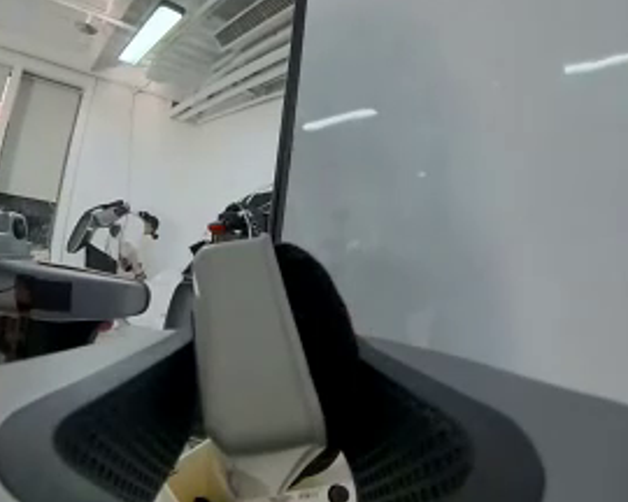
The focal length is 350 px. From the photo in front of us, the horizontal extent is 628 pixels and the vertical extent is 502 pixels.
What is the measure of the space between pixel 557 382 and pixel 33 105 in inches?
184.22

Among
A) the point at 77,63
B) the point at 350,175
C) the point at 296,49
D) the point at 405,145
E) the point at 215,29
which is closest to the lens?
the point at 405,145

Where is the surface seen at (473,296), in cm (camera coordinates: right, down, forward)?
(10.1, 3.1, 22.4)

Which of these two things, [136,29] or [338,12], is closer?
[338,12]

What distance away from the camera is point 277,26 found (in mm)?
2225

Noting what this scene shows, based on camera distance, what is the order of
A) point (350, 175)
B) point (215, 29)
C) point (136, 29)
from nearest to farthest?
point (350, 175)
point (136, 29)
point (215, 29)

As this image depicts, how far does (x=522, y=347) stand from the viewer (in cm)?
20.1

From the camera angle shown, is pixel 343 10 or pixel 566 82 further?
pixel 343 10

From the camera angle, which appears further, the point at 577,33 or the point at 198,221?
the point at 198,221

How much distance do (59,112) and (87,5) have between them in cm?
164.7

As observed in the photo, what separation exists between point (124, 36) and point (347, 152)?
332.8 cm

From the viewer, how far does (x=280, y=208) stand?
1.170 feet

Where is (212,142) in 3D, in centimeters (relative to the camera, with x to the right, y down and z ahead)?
(-123.0, -129.3, 399.3)

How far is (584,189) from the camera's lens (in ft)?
0.576

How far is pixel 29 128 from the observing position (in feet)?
10.024

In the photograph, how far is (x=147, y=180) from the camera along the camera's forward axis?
405.2 cm

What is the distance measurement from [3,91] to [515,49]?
4.579 metres

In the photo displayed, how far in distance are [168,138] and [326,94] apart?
14.685ft

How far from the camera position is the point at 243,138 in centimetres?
352.4

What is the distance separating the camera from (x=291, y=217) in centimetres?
34.5

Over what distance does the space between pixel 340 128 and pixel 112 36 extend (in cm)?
332.3

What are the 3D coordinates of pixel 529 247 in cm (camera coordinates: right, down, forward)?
(12.8, 0.3, 20.0)

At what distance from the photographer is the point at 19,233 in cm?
21.6
